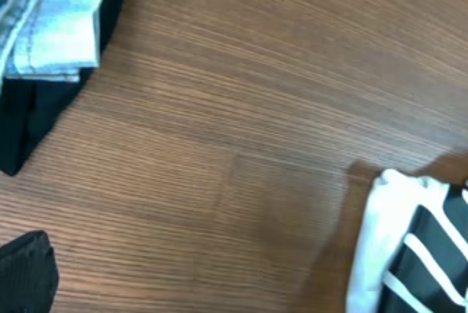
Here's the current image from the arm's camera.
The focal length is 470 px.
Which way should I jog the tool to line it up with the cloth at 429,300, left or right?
right

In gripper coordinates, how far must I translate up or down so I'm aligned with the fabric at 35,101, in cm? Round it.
down 3

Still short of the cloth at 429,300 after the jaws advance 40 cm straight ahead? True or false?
false

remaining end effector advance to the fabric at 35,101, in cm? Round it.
13

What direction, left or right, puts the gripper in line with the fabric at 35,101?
left

